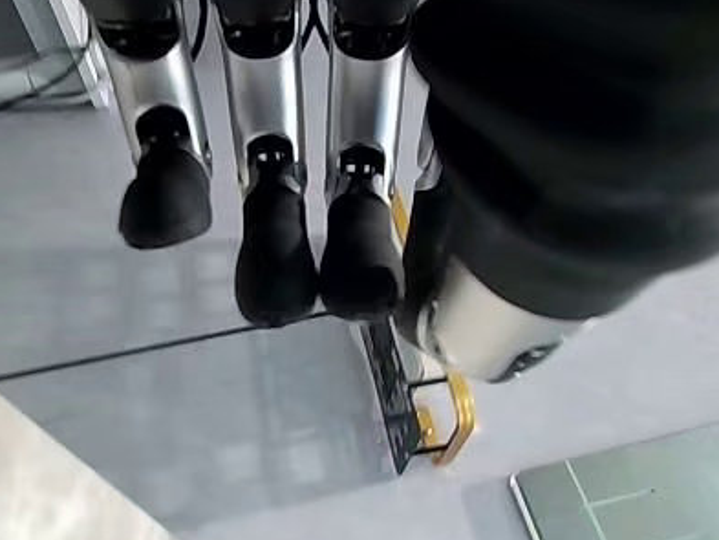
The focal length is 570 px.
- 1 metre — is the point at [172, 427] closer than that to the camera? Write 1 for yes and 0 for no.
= 1
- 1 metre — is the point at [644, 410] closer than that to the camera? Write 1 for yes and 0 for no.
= 1
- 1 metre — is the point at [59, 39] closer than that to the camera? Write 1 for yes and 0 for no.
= 1
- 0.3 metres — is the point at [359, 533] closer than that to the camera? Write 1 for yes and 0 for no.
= 0
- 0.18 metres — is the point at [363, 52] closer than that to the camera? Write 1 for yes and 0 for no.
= 1
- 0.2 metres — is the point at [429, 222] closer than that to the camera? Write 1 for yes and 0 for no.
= 1
